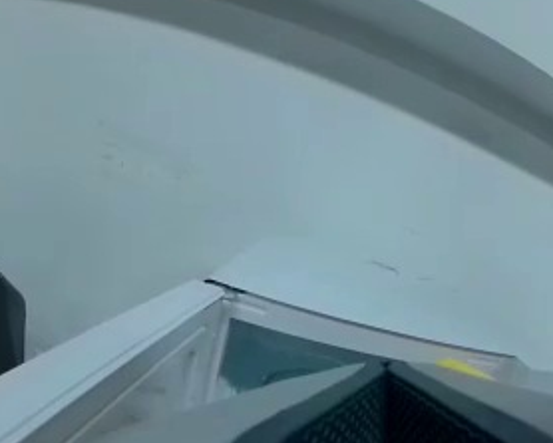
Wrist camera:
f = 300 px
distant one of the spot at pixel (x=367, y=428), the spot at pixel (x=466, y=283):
the spot at pixel (x=466, y=283)
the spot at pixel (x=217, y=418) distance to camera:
7.8 centimetres
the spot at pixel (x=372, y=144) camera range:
61.3 centimetres
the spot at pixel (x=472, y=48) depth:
46.3 centimetres
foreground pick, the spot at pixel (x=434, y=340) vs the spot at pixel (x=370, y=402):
the spot at pixel (x=370, y=402)
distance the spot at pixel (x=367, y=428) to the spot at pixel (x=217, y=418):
4.9 centimetres
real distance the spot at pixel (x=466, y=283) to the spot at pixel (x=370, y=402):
66.6 centimetres
